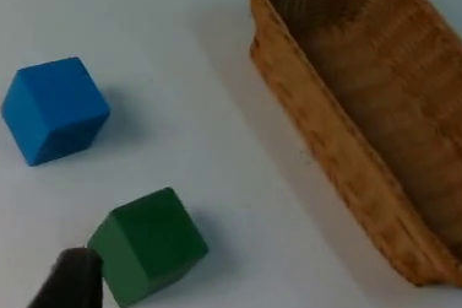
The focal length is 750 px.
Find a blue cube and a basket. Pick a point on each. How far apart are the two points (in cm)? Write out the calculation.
Blue cube: at (54, 111), depth ≈ 49.9 cm
Basket: at (379, 108), depth ≈ 68.6 cm
Difference across the image ≈ 27.5 cm
Depth difference = 68.6 − 49.9 = 18.7 cm
Total distance = √(difference across the image² + depth difference²) = √(27.5² + 18.7²) = 33.3 cm
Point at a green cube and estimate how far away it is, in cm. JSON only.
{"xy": [148, 246], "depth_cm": 46.0}
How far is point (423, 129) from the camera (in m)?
0.689
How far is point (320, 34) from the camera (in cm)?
72.2
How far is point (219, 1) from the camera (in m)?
0.709
